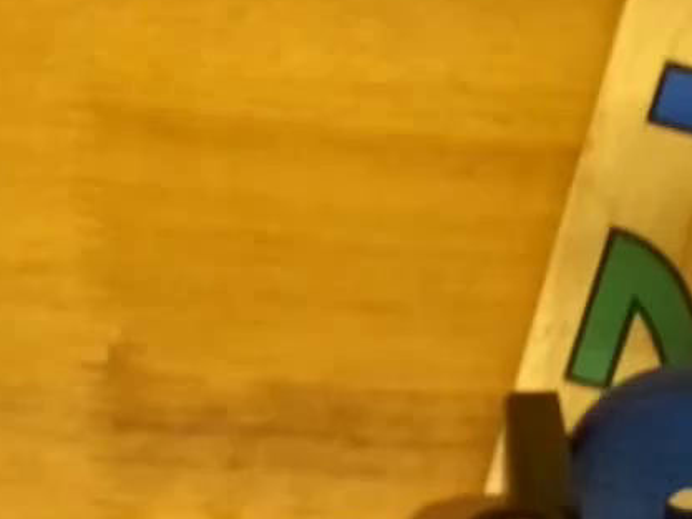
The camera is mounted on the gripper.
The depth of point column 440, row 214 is 8.2 in.
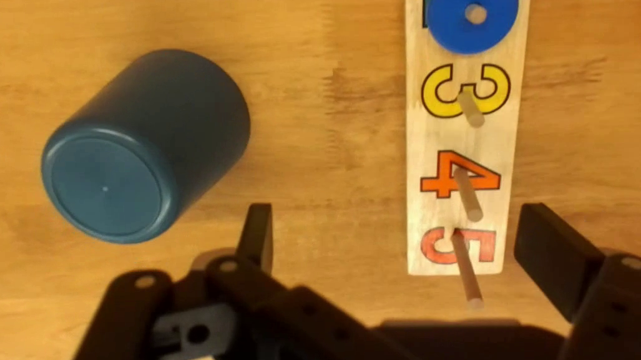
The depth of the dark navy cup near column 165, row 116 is 7.4 in.
